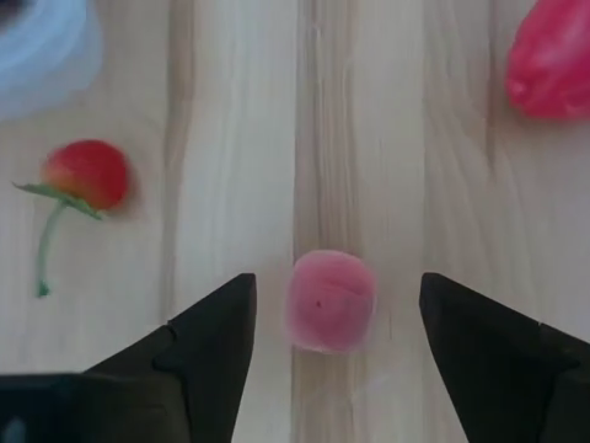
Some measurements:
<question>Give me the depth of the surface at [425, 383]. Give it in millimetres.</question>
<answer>137 millimetres</answer>
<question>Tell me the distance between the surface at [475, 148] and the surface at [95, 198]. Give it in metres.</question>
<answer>0.131 metres</answer>
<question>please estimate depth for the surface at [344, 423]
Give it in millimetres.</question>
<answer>137 millimetres</answer>
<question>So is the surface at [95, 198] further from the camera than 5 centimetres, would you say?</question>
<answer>yes</answer>
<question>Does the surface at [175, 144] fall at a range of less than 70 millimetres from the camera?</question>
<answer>no</answer>
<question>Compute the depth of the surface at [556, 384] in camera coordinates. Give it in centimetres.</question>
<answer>5.6 centimetres</answer>
